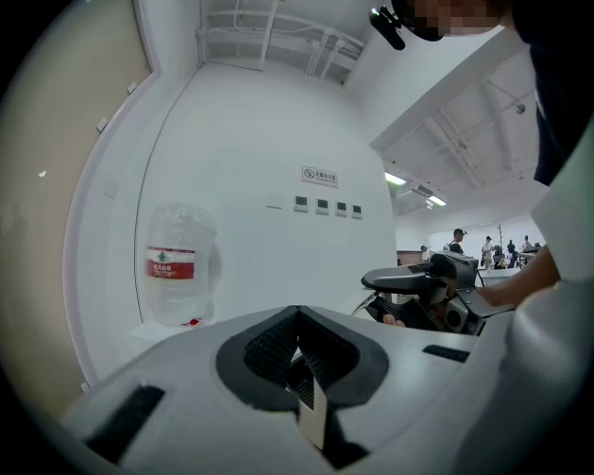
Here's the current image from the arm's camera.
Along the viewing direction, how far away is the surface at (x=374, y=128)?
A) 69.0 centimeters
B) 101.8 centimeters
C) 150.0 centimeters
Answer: B
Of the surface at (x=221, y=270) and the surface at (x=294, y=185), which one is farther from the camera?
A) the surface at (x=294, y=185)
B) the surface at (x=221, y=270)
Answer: A
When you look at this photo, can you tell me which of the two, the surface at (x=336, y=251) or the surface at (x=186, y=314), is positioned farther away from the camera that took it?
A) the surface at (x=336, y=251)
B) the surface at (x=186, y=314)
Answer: A
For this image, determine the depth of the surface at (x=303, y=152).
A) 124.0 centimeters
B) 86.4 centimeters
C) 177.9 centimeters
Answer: B
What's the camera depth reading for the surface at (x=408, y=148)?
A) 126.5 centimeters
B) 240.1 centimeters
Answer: B
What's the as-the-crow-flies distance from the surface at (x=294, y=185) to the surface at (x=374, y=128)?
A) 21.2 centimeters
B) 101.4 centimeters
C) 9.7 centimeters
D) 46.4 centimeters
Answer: B
